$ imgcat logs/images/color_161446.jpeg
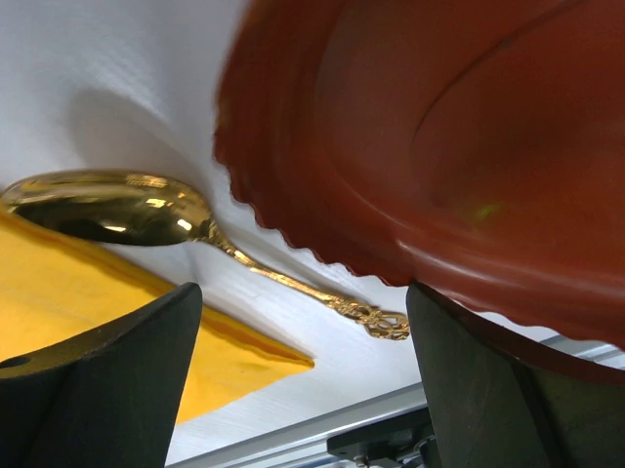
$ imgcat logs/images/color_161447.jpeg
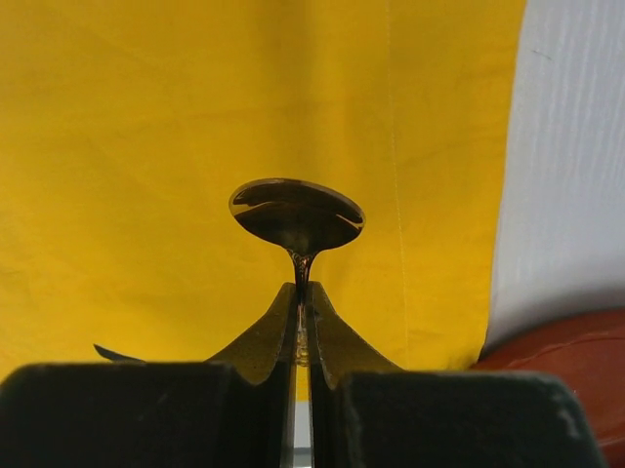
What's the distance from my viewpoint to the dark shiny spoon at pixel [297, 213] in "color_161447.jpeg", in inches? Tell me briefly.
That's 4.3 in.
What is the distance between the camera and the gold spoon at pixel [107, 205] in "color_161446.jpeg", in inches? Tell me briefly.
3.9 in, roughly.
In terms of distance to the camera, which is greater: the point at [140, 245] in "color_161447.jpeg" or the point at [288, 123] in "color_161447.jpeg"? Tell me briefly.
The point at [140, 245] in "color_161447.jpeg" is the farther one.
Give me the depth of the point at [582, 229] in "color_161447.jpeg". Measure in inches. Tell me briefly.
Close to 6.7 in.
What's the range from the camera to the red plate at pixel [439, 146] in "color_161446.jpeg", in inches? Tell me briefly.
Roughly 4.2 in.
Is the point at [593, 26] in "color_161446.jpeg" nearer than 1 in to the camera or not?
No.
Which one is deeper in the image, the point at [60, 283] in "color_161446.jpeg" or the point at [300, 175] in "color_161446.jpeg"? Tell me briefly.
The farther one is the point at [60, 283] in "color_161446.jpeg".
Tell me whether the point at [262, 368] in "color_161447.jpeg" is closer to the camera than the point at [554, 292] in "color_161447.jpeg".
Yes.
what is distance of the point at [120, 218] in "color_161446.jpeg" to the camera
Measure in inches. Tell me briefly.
Looks like 4.1 in.
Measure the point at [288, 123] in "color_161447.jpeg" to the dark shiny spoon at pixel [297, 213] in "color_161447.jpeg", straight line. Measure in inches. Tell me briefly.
That's roughly 2.0 in.
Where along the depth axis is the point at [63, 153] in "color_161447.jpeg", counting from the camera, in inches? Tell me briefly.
Around 6.2 in.
